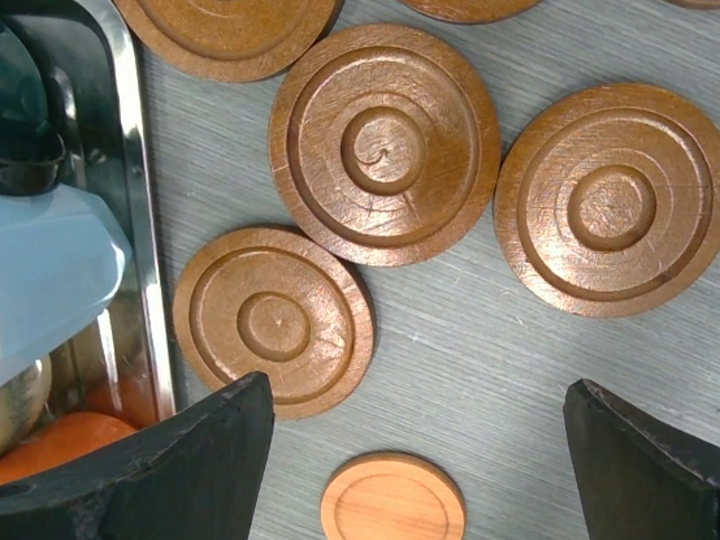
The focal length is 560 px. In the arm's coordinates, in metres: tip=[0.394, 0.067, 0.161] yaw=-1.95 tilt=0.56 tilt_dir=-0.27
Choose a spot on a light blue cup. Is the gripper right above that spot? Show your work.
Light blue cup: pixel (4, 266)
Where the gripper would land: (440, 262)
Offset right in the image ≈ -0.158 m
Offset up in the image ≈ 0.017 m
Image right, in the arm's axes = (cos(yaw), sin(yaw)) = (cos(-1.95), sin(-1.95)) = (-0.370, -0.929)
Image up, in the arm's axes = (-sin(yaw), cos(yaw)) = (0.929, -0.370)
Move = offset right * image right + offset up * image up = -0.158 * (-0.370, -0.929) + 0.017 * (0.929, -0.370) = (0.074, 0.140) m
Target = tip + move = (0.394, 0.067) + (0.074, 0.140) = (0.468, 0.207) m
Length of the move = sqrt(0.074^2 + 0.140^2) = 0.158 m
Lined up (within 0.02 m)? 0.158 >= 0.02, so no
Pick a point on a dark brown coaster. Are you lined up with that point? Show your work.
Dark brown coaster: pixel (612, 212)
Where the gripper would land: (440, 262)
Offset right in the image ≈ 0.083 m
Offset up in the image ≈ 0.028 m
Image right, in the arm's axes = (cos(yaw), sin(yaw)) = (cos(-1.95), sin(-1.95)) = (-0.370, -0.929)
Image up, in the arm's axes = (-sin(yaw), cos(yaw)) = (0.929, -0.370)
Move = offset right * image right + offset up * image up = 0.083 * (-0.370, -0.929) + 0.028 * (0.929, -0.370) = (-0.005, -0.087) m
Target = tip + move = (0.394, 0.067) + (-0.005, -0.087) = (0.389, -0.020) m
Length of the move = sqrt((-0.005)^2 + (-0.087)^2) = 0.087 m
Lined up (within 0.02 m)? 0.087 >= 0.02, so no
